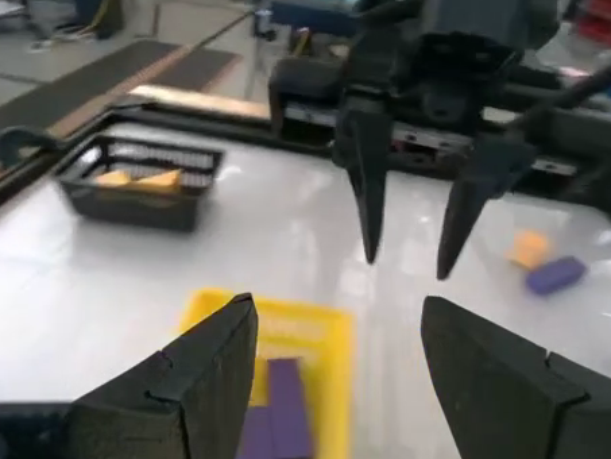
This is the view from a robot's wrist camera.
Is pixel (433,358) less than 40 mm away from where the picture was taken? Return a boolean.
false

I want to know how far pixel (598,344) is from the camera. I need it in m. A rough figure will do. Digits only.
0.43

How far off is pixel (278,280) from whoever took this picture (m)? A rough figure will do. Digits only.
0.45

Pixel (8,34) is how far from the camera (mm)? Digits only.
4242

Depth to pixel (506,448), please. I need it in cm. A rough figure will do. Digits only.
7

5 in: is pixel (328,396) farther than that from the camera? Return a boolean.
true

